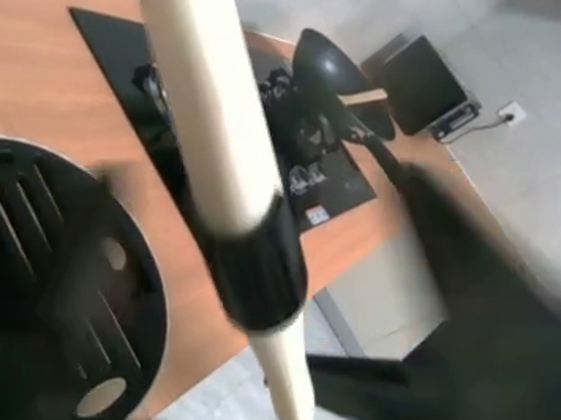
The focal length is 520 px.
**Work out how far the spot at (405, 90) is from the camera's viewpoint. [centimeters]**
167.3 centimeters

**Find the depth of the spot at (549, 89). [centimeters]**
179.8 centimeters

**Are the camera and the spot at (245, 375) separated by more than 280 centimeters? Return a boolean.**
false

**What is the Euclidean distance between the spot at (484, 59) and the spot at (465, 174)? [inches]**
16.0 inches

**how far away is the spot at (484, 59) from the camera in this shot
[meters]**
1.856 meters

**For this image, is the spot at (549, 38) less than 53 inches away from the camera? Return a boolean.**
false

